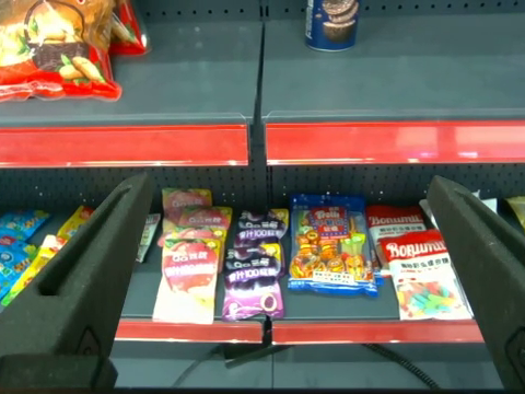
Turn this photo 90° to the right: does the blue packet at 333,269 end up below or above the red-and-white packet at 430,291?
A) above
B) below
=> A) above
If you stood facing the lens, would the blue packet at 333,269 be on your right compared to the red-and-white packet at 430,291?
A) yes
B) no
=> A) yes
